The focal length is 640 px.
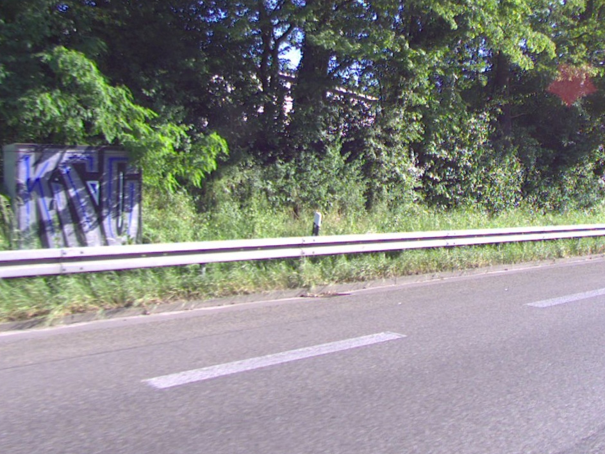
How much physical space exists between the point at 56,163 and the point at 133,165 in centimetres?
130

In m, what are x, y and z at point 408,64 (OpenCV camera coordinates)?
(2.78, -4.09, 16.53)

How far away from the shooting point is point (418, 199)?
18.9 meters

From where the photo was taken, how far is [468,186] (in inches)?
768

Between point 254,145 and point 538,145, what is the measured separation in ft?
39.4

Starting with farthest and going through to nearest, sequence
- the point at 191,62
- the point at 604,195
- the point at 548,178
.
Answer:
the point at 604,195 → the point at 548,178 → the point at 191,62

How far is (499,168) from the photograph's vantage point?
20317 millimetres

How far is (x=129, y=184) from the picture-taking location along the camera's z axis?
35.2 ft

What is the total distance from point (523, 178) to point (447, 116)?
4.56m

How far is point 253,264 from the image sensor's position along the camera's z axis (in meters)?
9.99

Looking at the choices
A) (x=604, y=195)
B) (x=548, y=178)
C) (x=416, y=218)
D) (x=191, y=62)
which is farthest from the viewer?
(x=604, y=195)

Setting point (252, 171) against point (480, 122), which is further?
point (480, 122)

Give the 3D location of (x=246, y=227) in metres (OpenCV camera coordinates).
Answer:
(-1.11, 0.00, 12.55)

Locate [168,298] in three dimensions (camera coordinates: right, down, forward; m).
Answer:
(-1.82, 0.93, 8.66)

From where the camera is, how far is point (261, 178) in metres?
14.2

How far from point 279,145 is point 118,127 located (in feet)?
21.0

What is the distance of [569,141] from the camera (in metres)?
23.9

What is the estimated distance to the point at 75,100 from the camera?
10.2m

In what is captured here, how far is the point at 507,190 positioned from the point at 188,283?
14.3 m

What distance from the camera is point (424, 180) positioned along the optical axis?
2038 cm

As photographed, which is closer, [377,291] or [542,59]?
[377,291]

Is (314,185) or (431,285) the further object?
(314,185)

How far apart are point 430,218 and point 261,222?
521 cm
